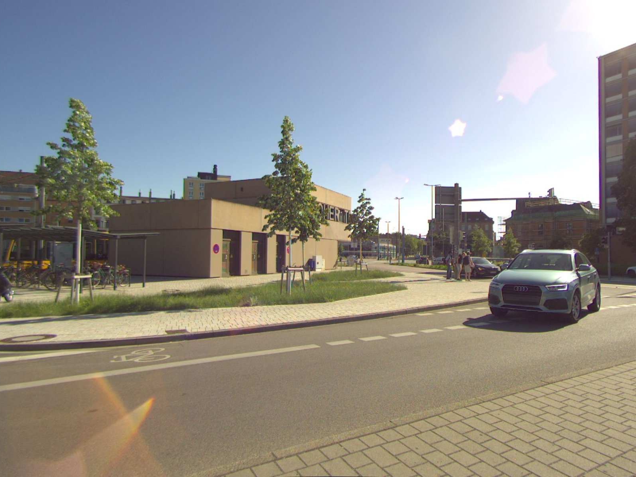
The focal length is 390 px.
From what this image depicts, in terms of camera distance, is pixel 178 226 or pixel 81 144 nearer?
pixel 81 144

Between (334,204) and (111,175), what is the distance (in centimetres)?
2884

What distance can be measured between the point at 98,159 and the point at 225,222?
522 inches

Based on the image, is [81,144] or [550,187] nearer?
[81,144]

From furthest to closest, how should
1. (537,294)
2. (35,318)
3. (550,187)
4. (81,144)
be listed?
(550,187) → (81,144) → (35,318) → (537,294)

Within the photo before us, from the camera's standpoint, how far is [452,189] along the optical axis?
26.0m

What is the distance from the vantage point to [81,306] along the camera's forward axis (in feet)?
35.2

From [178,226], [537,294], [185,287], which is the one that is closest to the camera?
[537,294]

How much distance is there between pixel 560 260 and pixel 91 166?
13.1 meters

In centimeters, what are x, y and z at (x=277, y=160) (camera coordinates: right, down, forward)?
(-140, -260, 1367)

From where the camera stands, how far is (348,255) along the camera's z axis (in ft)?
195

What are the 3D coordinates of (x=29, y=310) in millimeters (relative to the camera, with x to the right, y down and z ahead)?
(-7379, 1768, 10343)

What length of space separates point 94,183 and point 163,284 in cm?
818

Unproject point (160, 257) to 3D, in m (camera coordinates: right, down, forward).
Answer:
(-9.94, 1.16, 25.24)

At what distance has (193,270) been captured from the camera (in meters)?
23.9

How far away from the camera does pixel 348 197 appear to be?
43.0 m

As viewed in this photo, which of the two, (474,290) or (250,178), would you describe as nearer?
(474,290)

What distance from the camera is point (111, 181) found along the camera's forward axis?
11.8m

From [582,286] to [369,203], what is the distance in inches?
722

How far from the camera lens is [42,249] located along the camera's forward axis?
79.9 feet

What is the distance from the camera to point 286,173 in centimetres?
1359

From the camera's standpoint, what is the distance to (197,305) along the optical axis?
1123 cm

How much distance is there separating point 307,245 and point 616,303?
25301 mm
